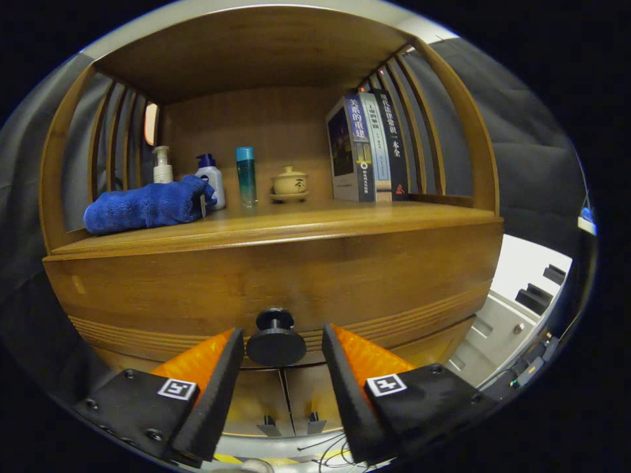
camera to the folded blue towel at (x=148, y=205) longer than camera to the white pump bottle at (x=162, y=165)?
No

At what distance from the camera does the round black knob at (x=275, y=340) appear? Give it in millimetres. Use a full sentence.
The camera is separated from the round black knob at (x=275, y=340) by 123 mm.

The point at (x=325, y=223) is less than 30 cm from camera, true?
Yes

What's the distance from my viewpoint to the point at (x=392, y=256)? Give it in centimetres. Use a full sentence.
The camera is separated from the point at (x=392, y=256) by 16.8 cm.

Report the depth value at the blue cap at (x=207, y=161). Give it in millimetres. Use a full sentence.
The blue cap at (x=207, y=161) has a depth from the camera of 379 mm.

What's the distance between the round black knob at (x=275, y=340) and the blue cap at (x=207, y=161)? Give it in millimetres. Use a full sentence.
As the crow flies, the round black knob at (x=275, y=340) to the blue cap at (x=207, y=161) is 412 mm.

